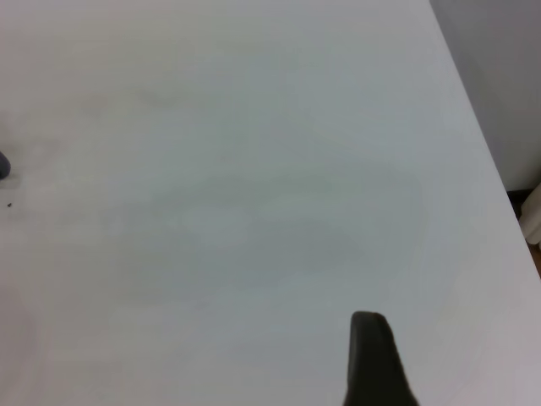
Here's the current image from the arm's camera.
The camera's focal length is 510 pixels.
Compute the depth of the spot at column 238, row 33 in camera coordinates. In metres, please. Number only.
0.649
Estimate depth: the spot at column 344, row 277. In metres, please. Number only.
0.499
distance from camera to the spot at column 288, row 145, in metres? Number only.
0.571
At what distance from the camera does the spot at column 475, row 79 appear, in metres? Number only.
1.078
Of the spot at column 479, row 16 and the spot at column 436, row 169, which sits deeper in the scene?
spot at column 479, row 16
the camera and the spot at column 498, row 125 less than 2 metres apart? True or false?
true
